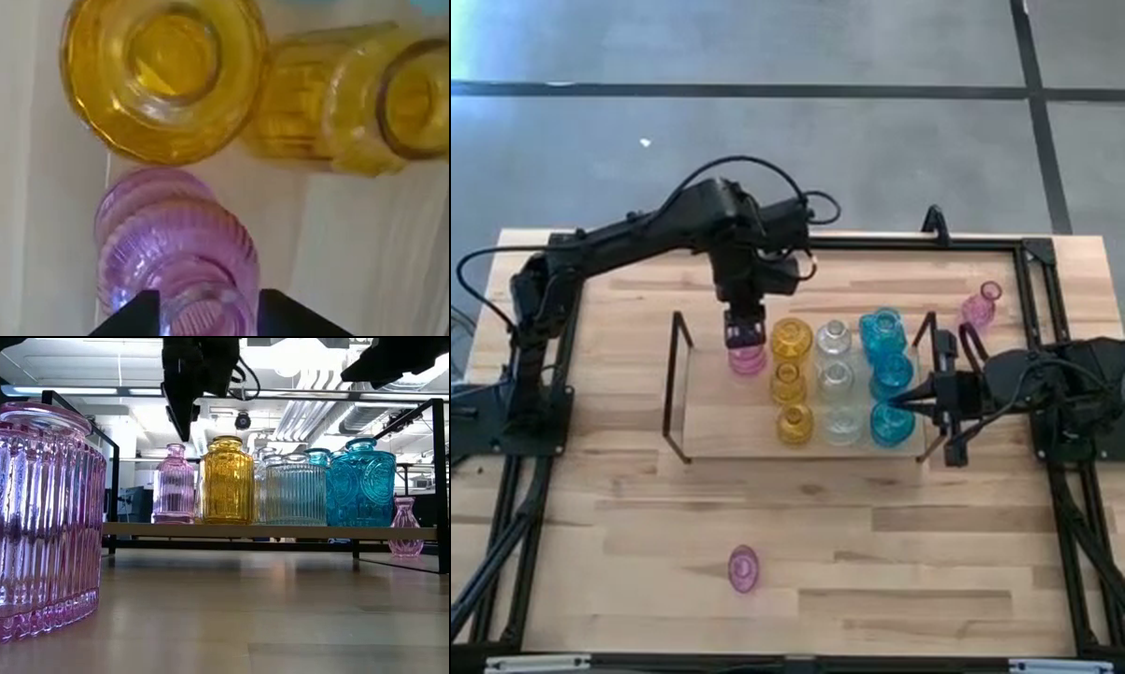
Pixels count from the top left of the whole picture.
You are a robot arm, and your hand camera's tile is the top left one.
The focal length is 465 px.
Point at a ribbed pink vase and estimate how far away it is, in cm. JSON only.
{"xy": [173, 242], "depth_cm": 14.4}
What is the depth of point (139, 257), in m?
0.147
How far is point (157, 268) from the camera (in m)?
0.140
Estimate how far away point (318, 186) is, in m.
0.258
